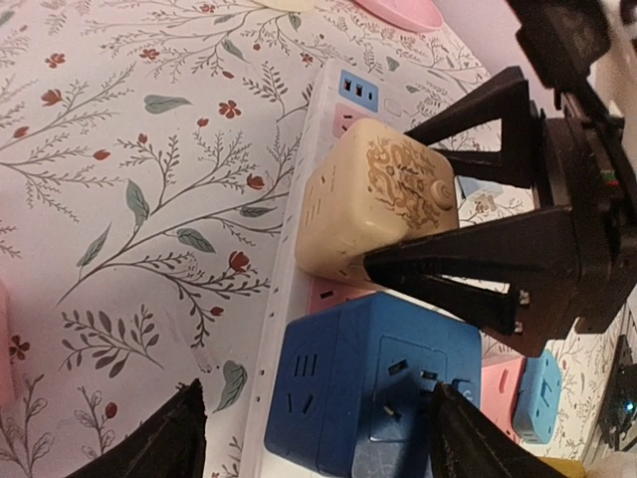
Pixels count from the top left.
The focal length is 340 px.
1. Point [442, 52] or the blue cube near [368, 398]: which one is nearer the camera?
The blue cube near [368, 398]
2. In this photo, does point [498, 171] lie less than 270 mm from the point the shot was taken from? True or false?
True
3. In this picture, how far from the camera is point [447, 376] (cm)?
About 10.2 cm
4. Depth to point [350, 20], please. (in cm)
About 34.8 cm
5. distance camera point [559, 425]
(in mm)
About 248 mm
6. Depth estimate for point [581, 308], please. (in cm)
About 7.6 cm
